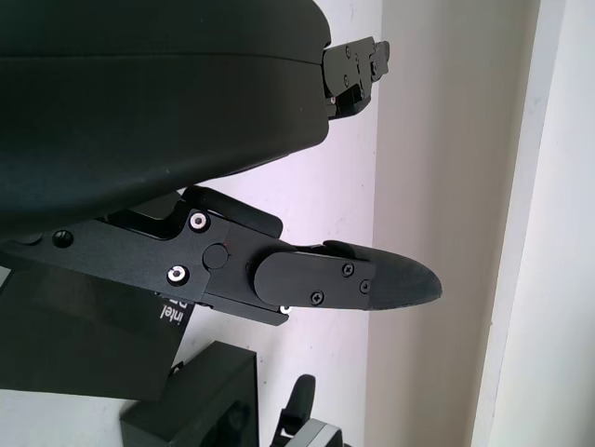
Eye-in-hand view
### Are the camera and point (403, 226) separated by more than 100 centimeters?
No.

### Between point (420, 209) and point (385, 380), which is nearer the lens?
Point (420, 209).

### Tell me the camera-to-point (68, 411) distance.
~16.0 centimeters.

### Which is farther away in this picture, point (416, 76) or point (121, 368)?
Point (416, 76).

